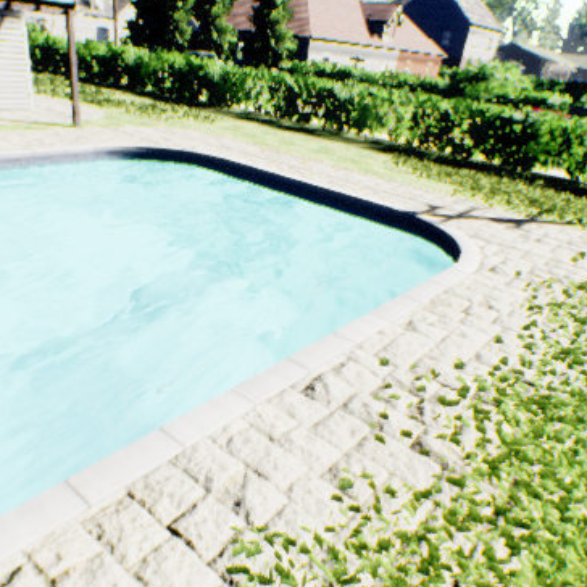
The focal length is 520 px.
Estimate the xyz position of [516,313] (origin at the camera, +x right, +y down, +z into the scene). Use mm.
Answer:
(2987, 305, 7209)

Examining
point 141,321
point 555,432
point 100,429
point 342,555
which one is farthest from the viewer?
point 141,321

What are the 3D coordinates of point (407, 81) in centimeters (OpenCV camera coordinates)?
(730, -1372, 3590)

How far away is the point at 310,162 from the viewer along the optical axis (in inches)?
597

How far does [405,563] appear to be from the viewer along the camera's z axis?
3234 mm

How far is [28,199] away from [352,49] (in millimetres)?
42128

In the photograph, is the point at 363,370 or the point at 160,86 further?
the point at 160,86

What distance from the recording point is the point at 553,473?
4247mm

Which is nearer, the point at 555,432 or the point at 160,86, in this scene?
the point at 555,432

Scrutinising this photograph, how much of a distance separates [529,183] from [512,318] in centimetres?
1038

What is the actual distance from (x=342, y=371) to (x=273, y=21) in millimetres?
42371

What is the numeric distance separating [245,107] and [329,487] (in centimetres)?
2269

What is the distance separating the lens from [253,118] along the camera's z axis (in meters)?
22.4

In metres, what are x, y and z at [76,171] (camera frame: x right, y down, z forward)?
(-5.63, -3.10, 13.26)

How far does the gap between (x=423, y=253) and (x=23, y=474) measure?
8383 millimetres

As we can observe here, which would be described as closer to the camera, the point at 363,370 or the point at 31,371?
the point at 363,370

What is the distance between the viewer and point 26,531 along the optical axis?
2.99 meters

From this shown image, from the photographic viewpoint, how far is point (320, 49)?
44.7m

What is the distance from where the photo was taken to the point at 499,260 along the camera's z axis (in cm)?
920

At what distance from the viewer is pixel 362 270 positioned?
12300mm

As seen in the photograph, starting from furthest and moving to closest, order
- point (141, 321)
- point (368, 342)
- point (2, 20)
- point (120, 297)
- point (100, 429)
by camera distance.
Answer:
point (2, 20)
point (120, 297)
point (141, 321)
point (100, 429)
point (368, 342)

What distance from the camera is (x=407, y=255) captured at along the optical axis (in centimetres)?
1141

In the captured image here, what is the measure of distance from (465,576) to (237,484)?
1610 millimetres
